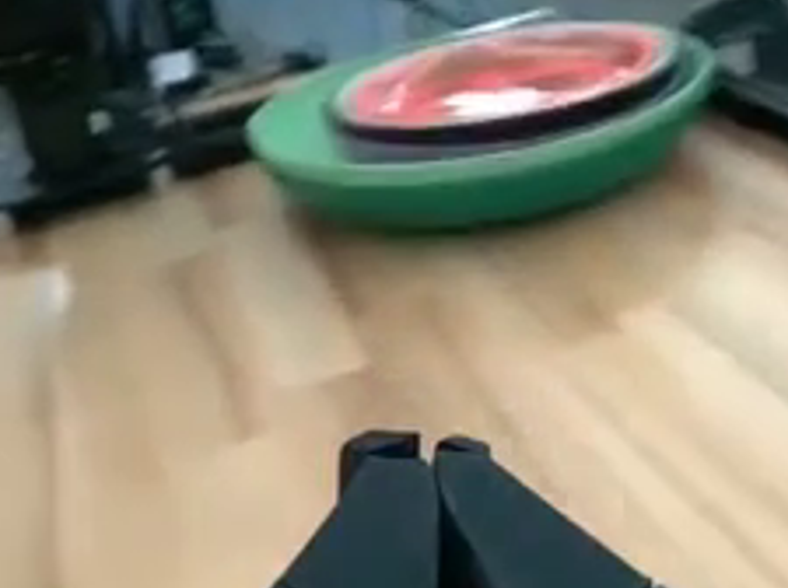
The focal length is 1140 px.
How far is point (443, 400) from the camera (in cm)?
43.5
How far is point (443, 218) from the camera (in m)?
0.543
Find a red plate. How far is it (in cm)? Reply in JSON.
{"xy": [527, 75], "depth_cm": 62.8}
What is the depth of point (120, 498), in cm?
42.0
